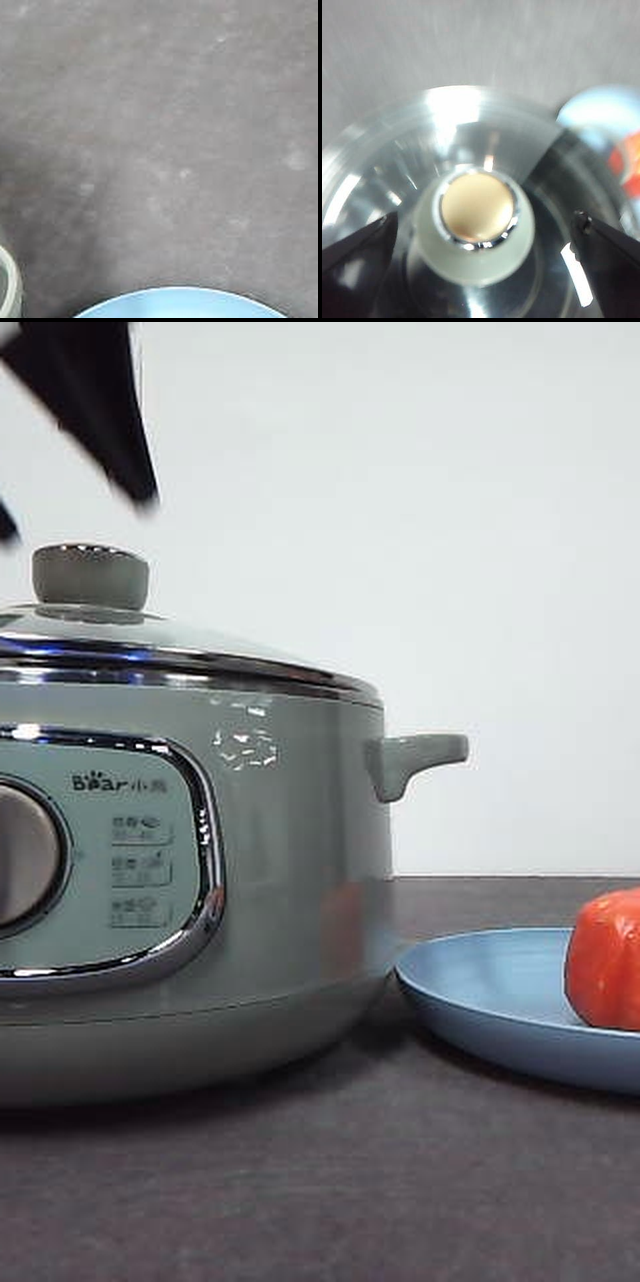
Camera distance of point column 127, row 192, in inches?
19.9 inches
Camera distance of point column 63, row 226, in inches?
19.4 inches
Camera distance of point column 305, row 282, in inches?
17.5 inches
